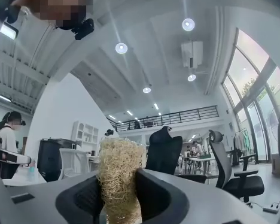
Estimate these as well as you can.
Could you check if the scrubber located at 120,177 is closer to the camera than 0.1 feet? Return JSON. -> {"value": false}
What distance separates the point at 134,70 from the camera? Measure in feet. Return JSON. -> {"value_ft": 17.6}
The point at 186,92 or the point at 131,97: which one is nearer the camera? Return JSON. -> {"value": "point at 186,92"}
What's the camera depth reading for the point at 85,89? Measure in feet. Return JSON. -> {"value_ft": 10.7}
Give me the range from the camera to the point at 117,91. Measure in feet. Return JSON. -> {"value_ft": 22.0}
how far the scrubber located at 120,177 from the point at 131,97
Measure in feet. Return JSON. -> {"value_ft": 23.2}
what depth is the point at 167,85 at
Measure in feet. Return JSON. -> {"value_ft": 20.9}
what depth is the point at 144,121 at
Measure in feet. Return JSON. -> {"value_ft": 21.5}
